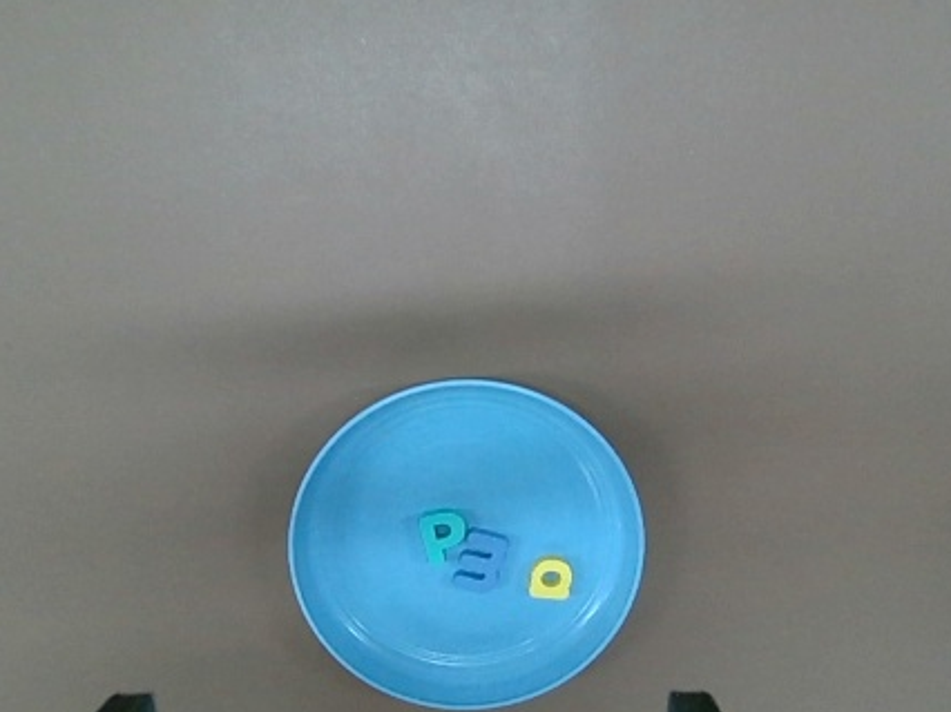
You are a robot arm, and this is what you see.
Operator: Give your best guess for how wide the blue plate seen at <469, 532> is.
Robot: 19.7cm
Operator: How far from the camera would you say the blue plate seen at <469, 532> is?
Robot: 49.4cm
